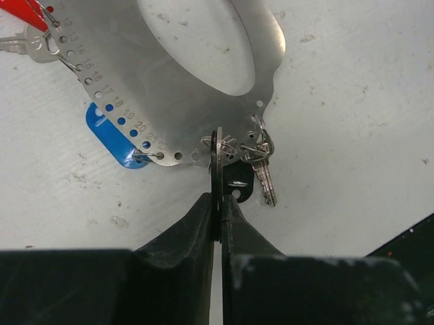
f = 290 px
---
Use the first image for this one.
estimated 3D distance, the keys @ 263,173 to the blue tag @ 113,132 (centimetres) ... 9.4
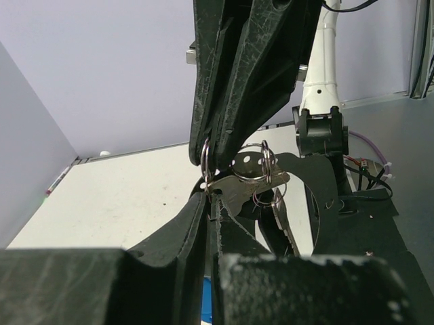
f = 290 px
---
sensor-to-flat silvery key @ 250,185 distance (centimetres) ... 14.2
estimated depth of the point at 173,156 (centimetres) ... 81.3
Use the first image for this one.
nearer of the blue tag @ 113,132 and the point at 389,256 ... blue tag @ 113,132
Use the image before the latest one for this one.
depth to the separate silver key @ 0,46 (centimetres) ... 18.0
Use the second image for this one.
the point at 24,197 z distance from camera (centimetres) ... 80.9
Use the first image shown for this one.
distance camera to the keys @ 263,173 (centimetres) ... 19.0
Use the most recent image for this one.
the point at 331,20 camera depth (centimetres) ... 46.7
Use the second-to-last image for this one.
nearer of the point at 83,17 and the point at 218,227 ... point at 218,227
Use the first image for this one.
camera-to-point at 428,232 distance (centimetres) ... 20.9
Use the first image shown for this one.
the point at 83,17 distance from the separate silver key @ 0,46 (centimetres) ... 6.2
